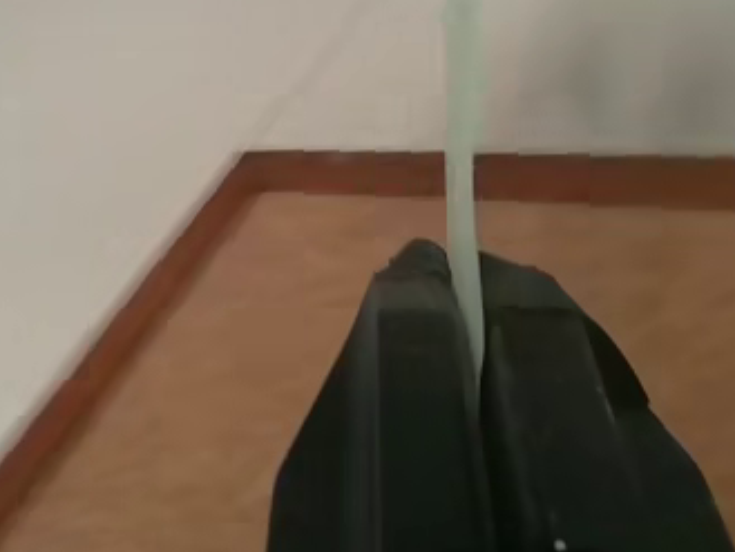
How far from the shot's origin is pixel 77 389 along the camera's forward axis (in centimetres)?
24.5

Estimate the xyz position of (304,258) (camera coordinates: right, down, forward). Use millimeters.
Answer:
(-18, -5, 255)

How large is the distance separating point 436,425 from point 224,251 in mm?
213

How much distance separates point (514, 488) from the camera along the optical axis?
62mm

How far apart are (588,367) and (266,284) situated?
0.614ft

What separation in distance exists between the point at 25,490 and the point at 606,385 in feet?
0.630

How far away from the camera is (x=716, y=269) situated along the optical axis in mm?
198

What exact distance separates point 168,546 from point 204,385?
4.6cm

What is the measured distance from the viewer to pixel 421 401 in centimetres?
6.8

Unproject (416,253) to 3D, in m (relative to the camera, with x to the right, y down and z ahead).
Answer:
(0.005, -0.002, 0.093)

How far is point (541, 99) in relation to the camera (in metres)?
0.297

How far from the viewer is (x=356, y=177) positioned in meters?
0.273

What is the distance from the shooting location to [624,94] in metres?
0.284

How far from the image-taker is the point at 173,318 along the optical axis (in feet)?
0.841

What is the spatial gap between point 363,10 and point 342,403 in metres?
0.358

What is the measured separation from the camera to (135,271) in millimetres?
314

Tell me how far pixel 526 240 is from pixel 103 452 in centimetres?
12.0

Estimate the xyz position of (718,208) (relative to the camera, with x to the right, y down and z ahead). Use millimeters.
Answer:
(85, -16, 211)
